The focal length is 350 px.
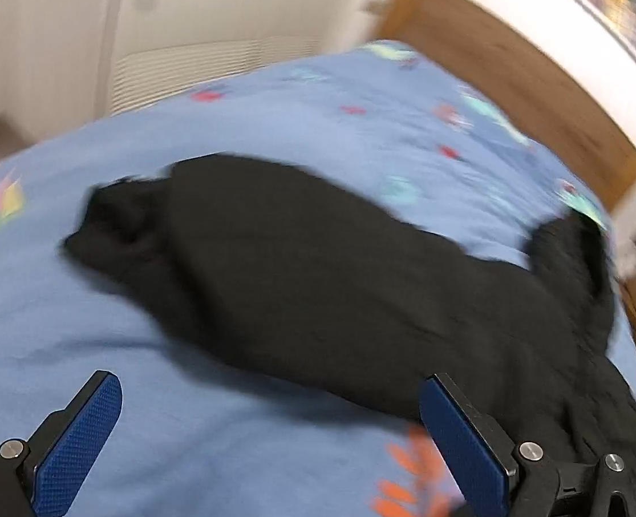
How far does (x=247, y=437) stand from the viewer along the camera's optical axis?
190 millimetres

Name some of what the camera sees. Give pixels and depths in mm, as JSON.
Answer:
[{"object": "coat", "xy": [320, 283], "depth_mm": 243}, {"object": "outstretched sleeve", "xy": [126, 231], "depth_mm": 202}]

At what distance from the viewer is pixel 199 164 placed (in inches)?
10.19

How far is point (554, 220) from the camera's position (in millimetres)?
549

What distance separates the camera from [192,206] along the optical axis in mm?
223

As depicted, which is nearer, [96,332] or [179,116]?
[96,332]

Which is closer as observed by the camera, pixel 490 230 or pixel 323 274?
pixel 323 274

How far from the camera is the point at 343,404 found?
0.24 m

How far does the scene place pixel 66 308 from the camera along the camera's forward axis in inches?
7.15

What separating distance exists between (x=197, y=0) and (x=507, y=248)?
914 millimetres

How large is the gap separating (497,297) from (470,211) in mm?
249

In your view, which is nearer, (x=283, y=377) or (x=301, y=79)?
(x=283, y=377)

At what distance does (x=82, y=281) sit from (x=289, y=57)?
1.49 m

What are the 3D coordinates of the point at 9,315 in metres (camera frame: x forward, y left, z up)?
(0.160, 0.197, -0.036)

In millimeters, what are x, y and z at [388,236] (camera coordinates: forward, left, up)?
(307, -62, 19)

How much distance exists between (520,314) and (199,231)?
0.35 meters

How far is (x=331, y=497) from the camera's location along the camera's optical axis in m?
0.19

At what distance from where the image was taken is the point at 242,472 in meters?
0.18
